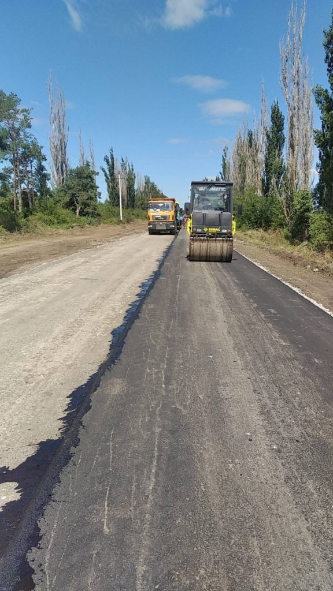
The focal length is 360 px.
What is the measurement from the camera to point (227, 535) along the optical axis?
2.03 metres

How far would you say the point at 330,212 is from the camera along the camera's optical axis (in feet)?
54.4

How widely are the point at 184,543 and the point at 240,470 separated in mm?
744

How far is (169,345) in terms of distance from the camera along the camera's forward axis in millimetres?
4906

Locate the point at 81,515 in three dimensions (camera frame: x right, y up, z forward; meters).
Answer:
(-0.51, -1.32, 2.17)

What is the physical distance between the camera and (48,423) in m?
3.18

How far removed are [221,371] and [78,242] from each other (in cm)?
1883

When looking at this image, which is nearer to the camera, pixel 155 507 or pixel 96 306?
pixel 155 507

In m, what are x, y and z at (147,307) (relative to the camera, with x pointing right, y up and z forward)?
(-0.37, -0.22, 6.88)

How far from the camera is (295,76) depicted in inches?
901

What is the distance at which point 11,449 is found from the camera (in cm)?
281

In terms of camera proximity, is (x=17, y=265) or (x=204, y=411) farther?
(x=17, y=265)

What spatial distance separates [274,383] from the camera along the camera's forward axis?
3887 mm

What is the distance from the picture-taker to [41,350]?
15.8 feet

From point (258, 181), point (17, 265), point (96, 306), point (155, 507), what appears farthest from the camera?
point (258, 181)

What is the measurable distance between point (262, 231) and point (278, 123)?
47.7ft

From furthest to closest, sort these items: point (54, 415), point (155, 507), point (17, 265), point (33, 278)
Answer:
point (17, 265) → point (33, 278) → point (54, 415) → point (155, 507)

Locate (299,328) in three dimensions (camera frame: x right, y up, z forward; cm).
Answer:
(212, -53, 577)

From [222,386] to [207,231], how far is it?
384 inches

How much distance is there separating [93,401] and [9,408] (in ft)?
2.55

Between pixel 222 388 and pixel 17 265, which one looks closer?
pixel 222 388

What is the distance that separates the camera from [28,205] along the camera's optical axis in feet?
113

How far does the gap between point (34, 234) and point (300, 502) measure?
25.6 meters
